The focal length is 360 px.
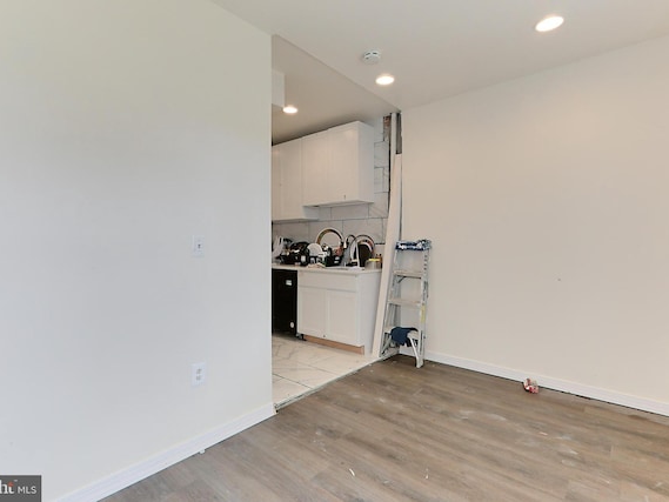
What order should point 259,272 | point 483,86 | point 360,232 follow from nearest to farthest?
1. point 259,272
2. point 483,86
3. point 360,232

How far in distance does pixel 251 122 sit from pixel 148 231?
35.1 inches

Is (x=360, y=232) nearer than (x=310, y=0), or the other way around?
(x=310, y=0)

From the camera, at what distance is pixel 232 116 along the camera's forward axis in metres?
2.07

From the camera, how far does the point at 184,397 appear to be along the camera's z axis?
1.88m

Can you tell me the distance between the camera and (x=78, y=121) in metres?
1.53

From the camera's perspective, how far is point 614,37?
7.50 feet

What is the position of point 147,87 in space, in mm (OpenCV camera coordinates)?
(-899, -786, 1732)

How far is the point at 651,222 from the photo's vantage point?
7.72ft

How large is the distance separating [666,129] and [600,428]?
6.34 ft

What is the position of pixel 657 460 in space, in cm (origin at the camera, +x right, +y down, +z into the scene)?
(166, 108, 184)

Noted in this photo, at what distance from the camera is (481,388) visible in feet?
9.03

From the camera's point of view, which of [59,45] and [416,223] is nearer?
[59,45]

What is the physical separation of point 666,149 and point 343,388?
8.90 ft

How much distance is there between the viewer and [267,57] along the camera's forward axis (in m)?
2.24

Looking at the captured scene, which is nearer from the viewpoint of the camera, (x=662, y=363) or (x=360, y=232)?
(x=662, y=363)

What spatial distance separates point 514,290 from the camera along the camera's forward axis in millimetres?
2926

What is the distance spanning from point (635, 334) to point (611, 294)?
29 centimetres

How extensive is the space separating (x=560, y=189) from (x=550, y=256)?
0.51 m

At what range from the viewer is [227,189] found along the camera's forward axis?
6.76 feet

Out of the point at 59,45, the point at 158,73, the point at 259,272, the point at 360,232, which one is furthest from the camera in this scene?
the point at 360,232

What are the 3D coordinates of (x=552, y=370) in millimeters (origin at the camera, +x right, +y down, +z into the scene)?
(1674, 923, 2755)

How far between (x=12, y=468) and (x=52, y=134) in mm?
1309
